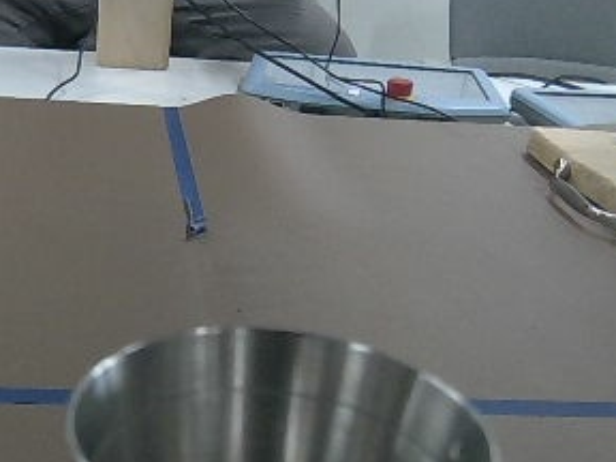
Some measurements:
depth check: pixel [71, 75] vs pixel [84, 266], which is farther
pixel [71, 75]
Let me know the depth of pixel [570, 285]. In inches, please.
approximately 18.9 inches
Estimate the camera's range to pixel [574, 56]. In inches, please.
approximately 92.6 inches
Estimate the camera's range to pixel [409, 221]. In inches, please.
approximately 21.2 inches
For this image, determine the depth of pixel [18, 285]. In inches, please.
approximately 16.1 inches
